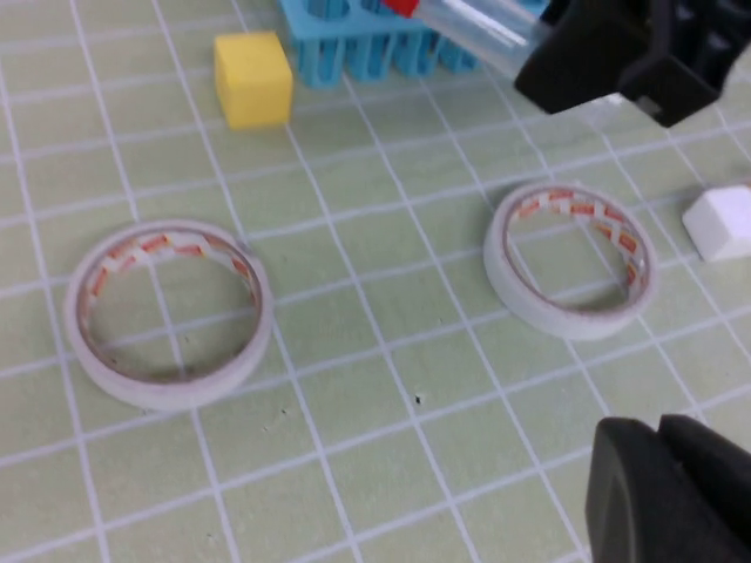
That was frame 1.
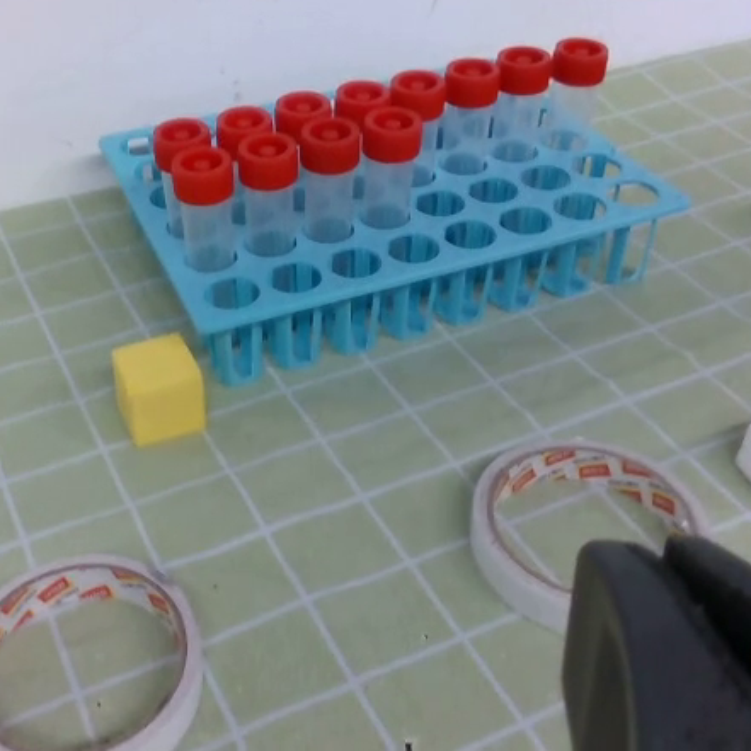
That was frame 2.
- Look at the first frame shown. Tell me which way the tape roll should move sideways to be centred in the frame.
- right
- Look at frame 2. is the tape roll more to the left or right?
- left
